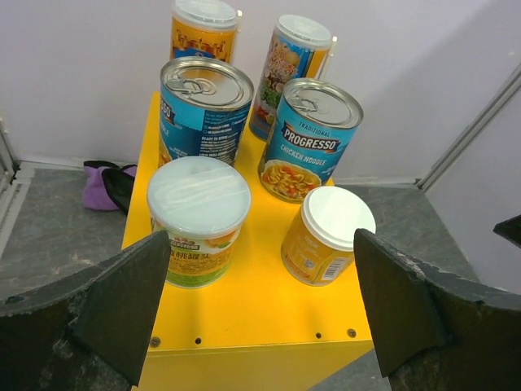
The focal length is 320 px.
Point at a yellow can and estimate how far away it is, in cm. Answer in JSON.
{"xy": [317, 252], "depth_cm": 26.7}
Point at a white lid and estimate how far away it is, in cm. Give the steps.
Location: (199, 199)
Opposite edges: (147, 197), (250, 197)
Size in pixels = 250 − 147 = 103 px
Actual size ≈ 7.3 cm
Depth = focal length × actual size / size in pixels = 320 × 7.3 / 103 = 22.7 cm
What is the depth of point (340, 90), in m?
0.345
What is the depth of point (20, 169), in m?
0.722
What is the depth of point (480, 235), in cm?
89.2
